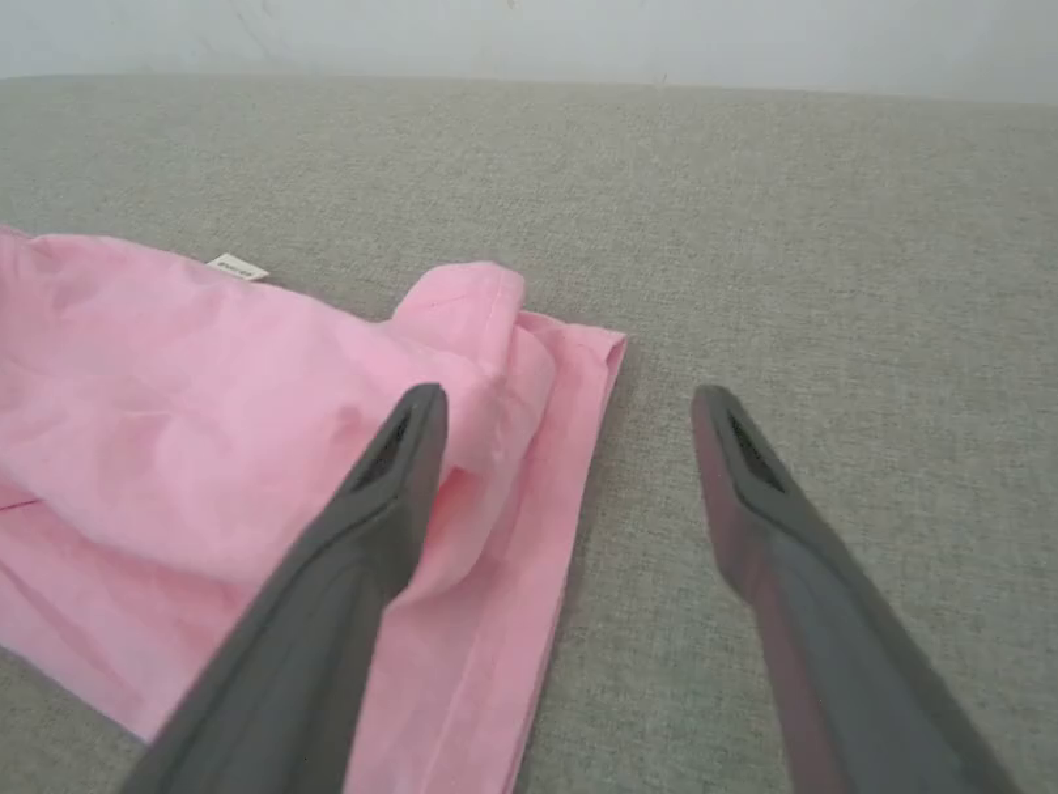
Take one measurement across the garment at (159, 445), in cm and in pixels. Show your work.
Actual span ≈ 14.0 cm
Opposite edges: (95, 707), (204, 266)
Apparent span = √((204 − 95)² + (707 − 266)²) = 454 px
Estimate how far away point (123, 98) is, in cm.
44.0
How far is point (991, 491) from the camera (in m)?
0.181
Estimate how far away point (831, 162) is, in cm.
29.3
